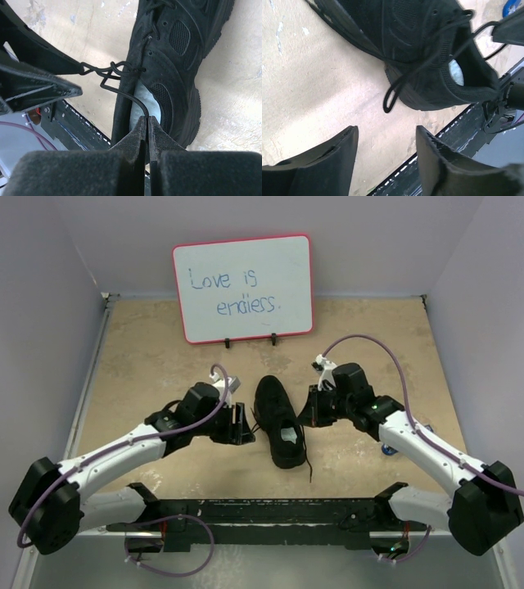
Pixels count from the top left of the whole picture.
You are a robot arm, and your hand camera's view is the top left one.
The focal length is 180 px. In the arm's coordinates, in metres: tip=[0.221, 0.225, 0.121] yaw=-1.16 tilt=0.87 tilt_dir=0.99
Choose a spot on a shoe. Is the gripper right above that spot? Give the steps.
Shoe: pixel (173, 57)
Going straight down, the gripper lands at: (159, 113)
Error right in the picture ≈ 0.009 m
Error up in the picture ≈ 0.052 m
Picture right, in the arm's axes = (cos(yaw), sin(yaw)) = (cos(-1.16), sin(-1.16)) = (0.399, -0.917)
Picture up, in the arm's axes = (-sin(yaw), cos(yaw)) = (0.917, 0.399)
Move = error right × picture right + error up × picture up = 0.009 × (0.399, -0.917) + 0.052 × (0.917, 0.399) = (0.051, 0.012) m
Goal = tip + move = (0.221, 0.225) + (0.051, 0.012) = (0.272, 0.237) m
Distance to move = √(0.051² + 0.012²) = 0.052 m
Lined up (within 0.02 m)? 0.052 ≥ 0.02, so no
